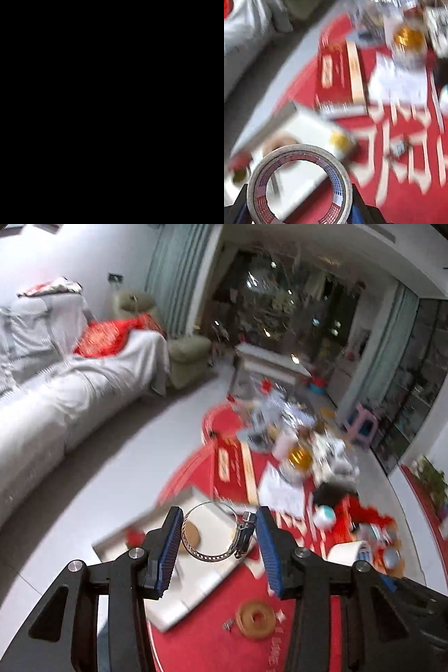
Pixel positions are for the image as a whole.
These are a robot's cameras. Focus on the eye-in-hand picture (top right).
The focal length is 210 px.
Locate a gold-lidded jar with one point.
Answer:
(409,40)

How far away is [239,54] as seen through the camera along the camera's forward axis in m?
1.163

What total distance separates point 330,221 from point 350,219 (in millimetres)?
11

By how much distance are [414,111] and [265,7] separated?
134.4cm

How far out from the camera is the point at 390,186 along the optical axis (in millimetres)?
359

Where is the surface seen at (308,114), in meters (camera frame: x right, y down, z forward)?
(-0.067, 0.005, 0.496)

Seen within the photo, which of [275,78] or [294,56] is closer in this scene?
[275,78]

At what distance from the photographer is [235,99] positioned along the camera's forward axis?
1313mm

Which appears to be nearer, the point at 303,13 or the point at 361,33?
the point at 361,33

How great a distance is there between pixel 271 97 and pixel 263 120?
188 mm

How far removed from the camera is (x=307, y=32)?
5.850ft

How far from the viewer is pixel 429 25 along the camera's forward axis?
0.572 metres

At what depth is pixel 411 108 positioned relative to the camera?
47.0cm

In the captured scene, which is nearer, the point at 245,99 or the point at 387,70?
the point at 387,70

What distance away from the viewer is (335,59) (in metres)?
0.612

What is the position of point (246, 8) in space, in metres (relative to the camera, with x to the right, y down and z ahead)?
(-0.584, -0.743, 1.221)

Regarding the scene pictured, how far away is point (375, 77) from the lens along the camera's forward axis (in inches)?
21.69

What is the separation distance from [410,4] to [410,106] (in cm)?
37.6
